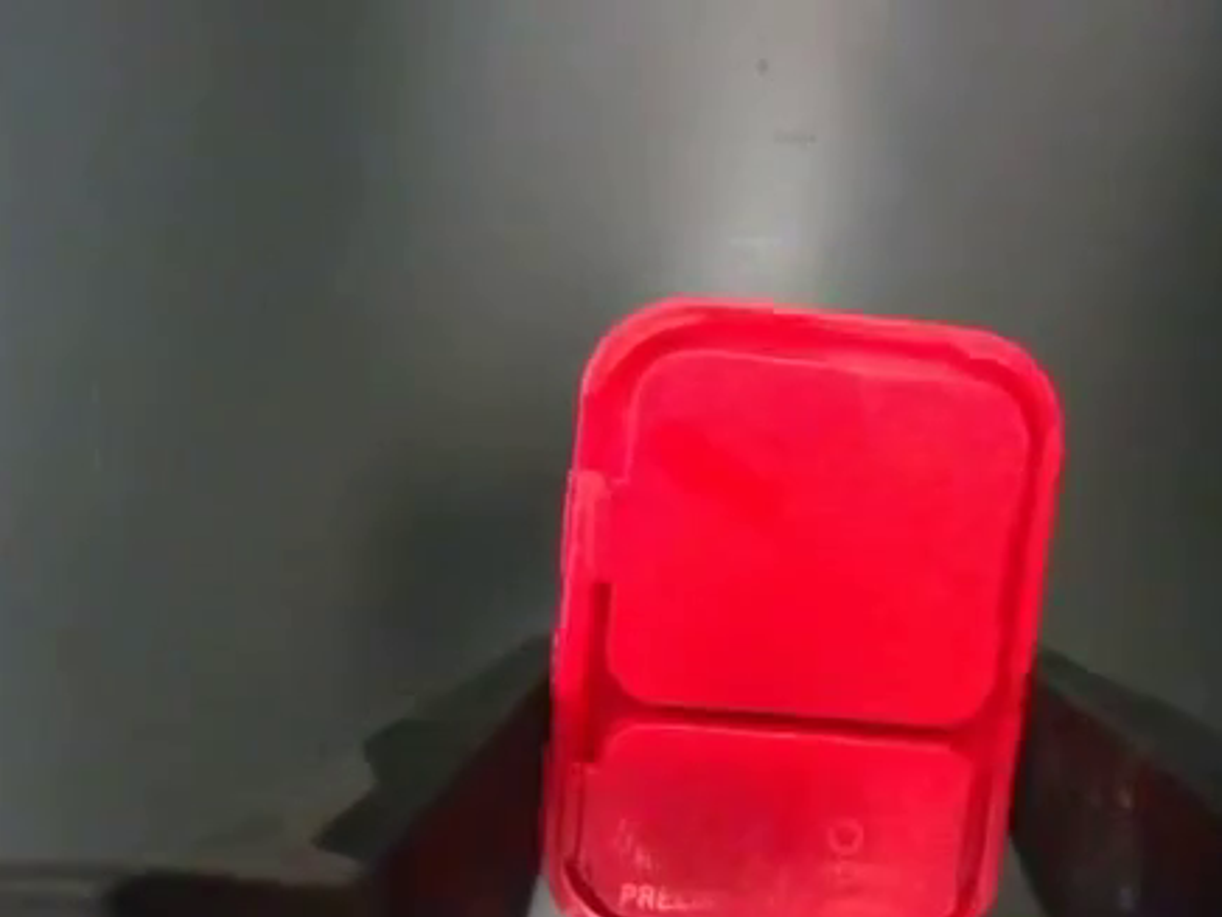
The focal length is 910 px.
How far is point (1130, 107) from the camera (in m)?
0.168
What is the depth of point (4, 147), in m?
0.152
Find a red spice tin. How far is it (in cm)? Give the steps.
Position in the image: (802, 632)
Endpoints: (557, 611), (1031, 663)
Apparent span = sqrt((1031 - 557)^2 + (663 - 611)^2) = 477 px
Real span ≈ 4.7 cm
Depth = focal length * real span / apparent span = 910 * 4.7 / 477 = 9.0 cm
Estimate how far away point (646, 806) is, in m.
0.089
